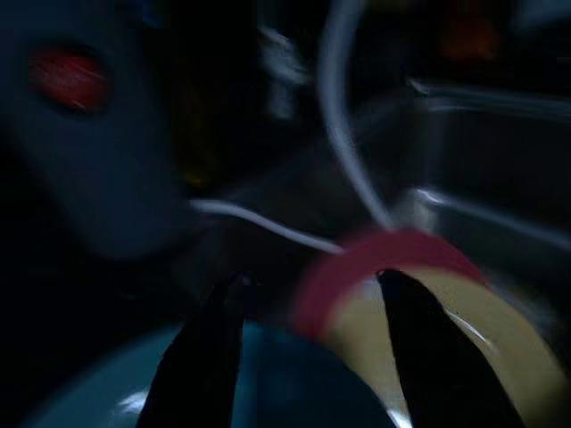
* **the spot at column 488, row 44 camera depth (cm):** 58.4
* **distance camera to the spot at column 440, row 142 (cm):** 59.0
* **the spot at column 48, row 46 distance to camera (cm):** 21.3
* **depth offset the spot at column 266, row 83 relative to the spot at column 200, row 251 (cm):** 10.5
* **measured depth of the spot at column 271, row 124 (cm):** 48.0
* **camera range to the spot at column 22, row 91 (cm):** 22.1
